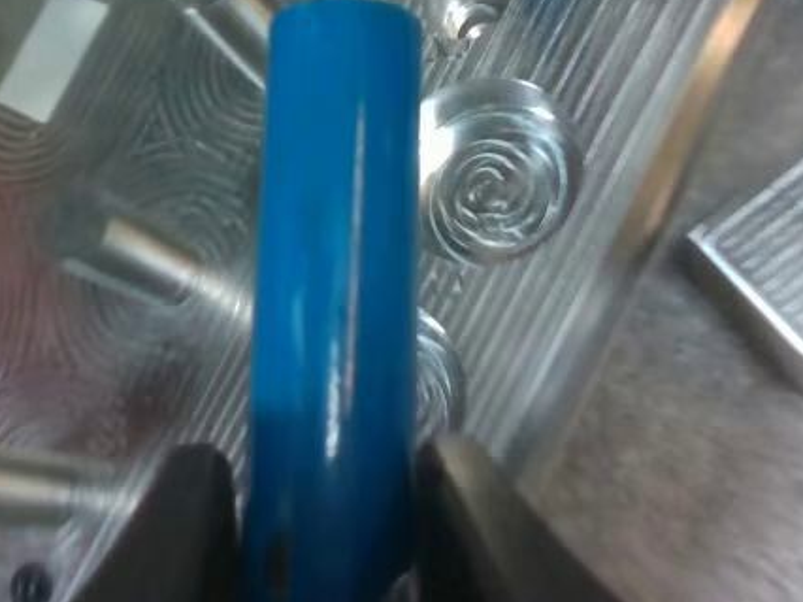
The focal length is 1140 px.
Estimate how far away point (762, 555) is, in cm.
25.0
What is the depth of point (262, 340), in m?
0.101
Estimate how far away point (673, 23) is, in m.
0.231
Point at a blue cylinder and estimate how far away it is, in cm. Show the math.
Pixel: (344, 270)
Edges: (255, 300), (415, 304)
Size in pixels = √((415 - 255)² + (304 - 300)²) = 160 px
True size ≈ 1.4 cm
Distance from the camera = focal length · true size / size in pixels = 1140 · 1.4 / 160 = 10.0 cm
